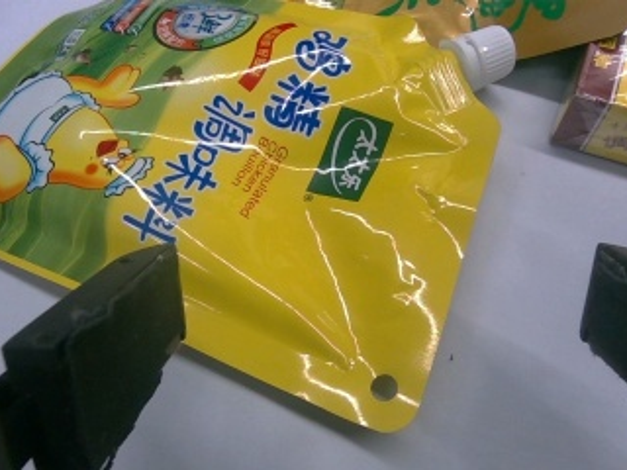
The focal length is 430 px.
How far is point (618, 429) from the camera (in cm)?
11.4
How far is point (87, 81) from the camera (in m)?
0.158
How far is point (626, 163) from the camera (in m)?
0.152
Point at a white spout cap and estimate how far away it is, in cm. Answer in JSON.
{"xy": [481, 47], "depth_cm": 15.6}
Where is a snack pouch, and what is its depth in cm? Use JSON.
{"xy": [263, 132], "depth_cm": 14.8}
